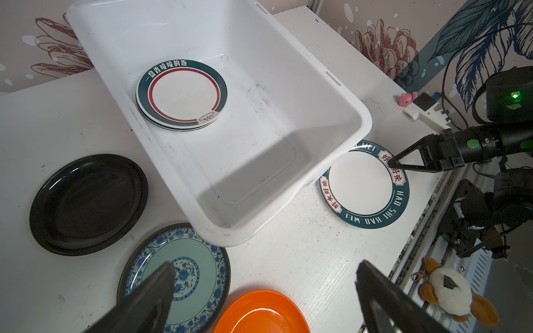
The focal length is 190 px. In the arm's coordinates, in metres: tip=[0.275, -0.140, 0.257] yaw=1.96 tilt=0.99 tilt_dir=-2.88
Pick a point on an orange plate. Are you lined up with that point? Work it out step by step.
Orange plate: pixel (263, 311)
Going straight down, the gripper lands at: (235, 273)
Offset right in the picture ≈ 0.045 m
Offset up in the picture ≈ -0.048 m
Picture right, in the arm's axes = (cos(yaw), sin(yaw)) = (cos(1.96), sin(1.96)) = (-0.379, 0.925)
Picture up, in the arm's axes = (-sin(yaw), cos(yaw)) = (-0.925, -0.379)
Move = offset right × picture right + offset up × picture up = 0.045 × (-0.379, 0.925) + (-0.048) × (-0.925, -0.379) = (0.027, 0.060) m
New position = tip + move = (0.275, -0.140) + (0.027, 0.060) = (0.302, -0.080) m
Distance to move = √(0.027² + 0.060²) = 0.066 m
Lined up (within 0.02 m)? 0.066 ≥ 0.02, so no
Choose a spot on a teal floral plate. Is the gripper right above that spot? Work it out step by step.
Teal floral plate: pixel (200, 260)
Going straight down, the gripper lands at: (235, 273)
Offset right in the picture ≈ -0.057 m
Offset up in the picture ≈ 0.017 m
Picture right, in the arm's axes = (cos(yaw), sin(yaw)) = (cos(1.96), sin(1.96)) = (-0.379, 0.925)
Picture up, in the arm's axes = (-sin(yaw), cos(yaw)) = (-0.925, -0.379)
Move = offset right × picture right + offset up × picture up = -0.057 × (-0.379, 0.925) + 0.017 × (-0.925, -0.379) = (0.006, -0.059) m
New position = tip + move = (0.275, -0.140) + (0.006, -0.059) = (0.281, -0.199) m
Distance to move = √(0.006² + (-0.059)²) = 0.059 m
Lined up (within 0.02 m)? 0.059 ≥ 0.02, so no
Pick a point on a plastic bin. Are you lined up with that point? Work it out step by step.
Plastic bin: pixel (236, 168)
Going straight down, the gripper lands at: (235, 273)
Offset right in the picture ≈ -0.011 m
Offset up in the picture ≈ 0.174 m
Picture right, in the arm's axes = (cos(yaw), sin(yaw)) = (cos(1.96), sin(1.96)) = (-0.379, 0.925)
Picture up, in the arm's axes = (-sin(yaw), cos(yaw)) = (-0.925, -0.379)
Move = offset right × picture right + offset up × picture up = -0.011 × (-0.379, 0.925) + 0.174 × (-0.925, -0.379) = (-0.157, -0.076) m
New position = tip + move = (0.275, -0.140) + (-0.157, -0.076) = (0.118, -0.216) m
Distance to move = √((-0.157)² + (-0.076)²) = 0.174 m
Lined up (within 0.02 m)? 0.174 ≥ 0.02, so no
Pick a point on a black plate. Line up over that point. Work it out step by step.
Black plate: pixel (89, 202)
Going straight down, the gripper lands at: (235, 273)
Offset right in the picture ≈ -0.237 m
Offset up in the picture ≈ 0.094 m
Picture right, in the arm's axes = (cos(yaw), sin(yaw)) = (cos(1.96), sin(1.96)) = (-0.379, 0.925)
Picture up, in the arm's axes = (-sin(yaw), cos(yaw)) = (-0.925, -0.379)
Move = offset right × picture right + offset up × picture up = -0.237 × (-0.379, 0.925) + 0.094 × (-0.925, -0.379) = (0.003, -0.255) m
New position = tip + move = (0.275, -0.140) + (0.003, -0.255) = (0.278, -0.395) m
Distance to move = √(0.003² + (-0.255)²) = 0.255 m
Lined up already (within 0.02 m)? 0.255 ≥ 0.02, so no
